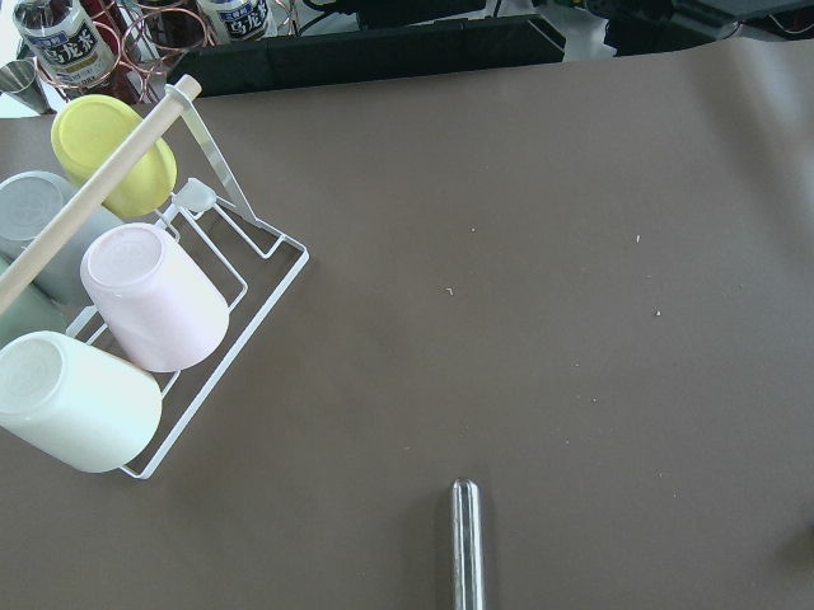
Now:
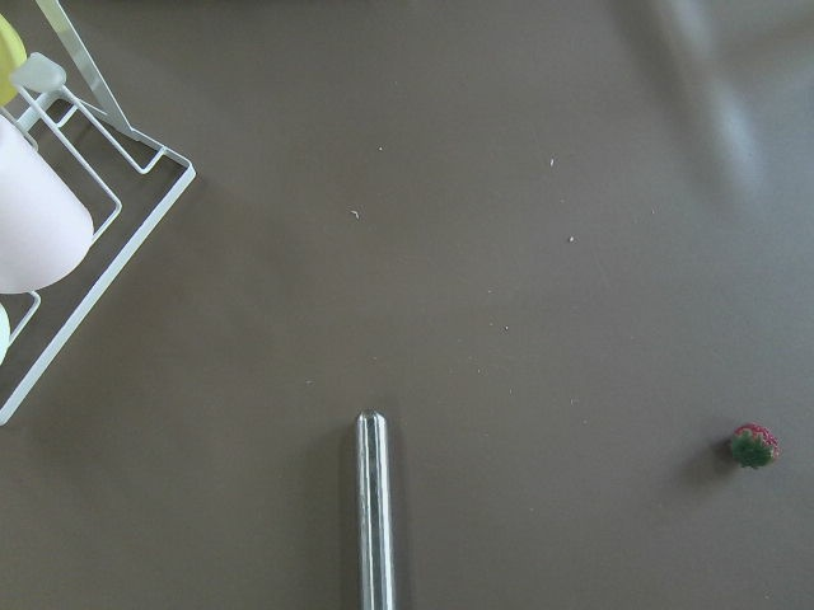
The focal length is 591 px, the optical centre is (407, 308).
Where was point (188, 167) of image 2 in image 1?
[304, 251]
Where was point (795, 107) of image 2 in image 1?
out of view
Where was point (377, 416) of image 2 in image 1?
[470, 483]
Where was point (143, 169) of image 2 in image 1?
[265, 254]
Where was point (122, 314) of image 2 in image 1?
[246, 383]
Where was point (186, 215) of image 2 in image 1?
[300, 294]
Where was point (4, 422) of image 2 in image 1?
[148, 476]
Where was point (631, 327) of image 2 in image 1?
[721, 401]
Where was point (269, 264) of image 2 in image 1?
[372, 338]
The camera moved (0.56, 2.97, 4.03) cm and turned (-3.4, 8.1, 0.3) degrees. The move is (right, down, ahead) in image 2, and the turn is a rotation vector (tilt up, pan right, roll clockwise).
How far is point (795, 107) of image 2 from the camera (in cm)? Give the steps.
Same point in image 1: out of view, so can't triangulate
Estimated depth: about 55.9 cm
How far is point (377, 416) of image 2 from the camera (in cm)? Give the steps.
Same point in image 1: (470, 483)
Lens distortion: small
Corrected for the turn = (470, 483) rotated by (3.4, -8.1, -0.3) degrees = (387, 445)
Shift in y = 445 - 416 = 29 px
Pixels from centre = 445 - 308 = 137 px
Depth = (focal length * move down - pixels from centre * move ahead) / shift = (591 * 2.97 - 137 * 4.03) / 29 = (1755.27 - 552.11) / 29 = 1203.16 / 29 = 41.5 cm
